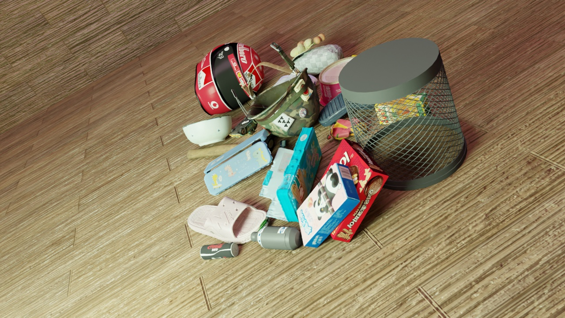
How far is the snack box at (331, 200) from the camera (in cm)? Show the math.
Edge pixels: (351, 176), (302, 240)
Actual size ≈ 15.4 cm
Size in pixels = sqrt((351 - 302)^2 + (240 - 176)^2) = 81 px
Focal length ≈ 410 px
Distance = focal length * actual size / size in pixels = 410 * 15.4 / 81 = 78.0 cm
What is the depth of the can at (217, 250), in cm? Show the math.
Edge pixels: (199, 252), (239, 249)
Actual size ≈ 8.5 cm
Size in pixels = sqrt((239 - 199)^2 + (252 - 249)^2) = 40 px
Distance = focal length * actual size / size in pixels = 410 * 8.5 / 40 = 87.1 cm
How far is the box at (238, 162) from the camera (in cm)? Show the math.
Edge pixels: (204, 181), (272, 141)
Actual size ≈ 20.6 cm
Size in pixels = sqrt((272 - 204)^2 + (181 - 141)^2) = 79 px
Distance = focal length * actual size / size in pixels = 410 * 20.6 / 79 = 106.9 cm
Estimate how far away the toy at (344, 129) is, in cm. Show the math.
Edge pixels: (330, 129), (366, 128)
Actual size ≈ 9.2 cm
Size in pixels = sqrt((366 - 330)^2 + (129 - 128)^2) = 36 px
Distance = focal length * actual size / size in pixels = 410 * 9.2 / 36 = 104.8 cm
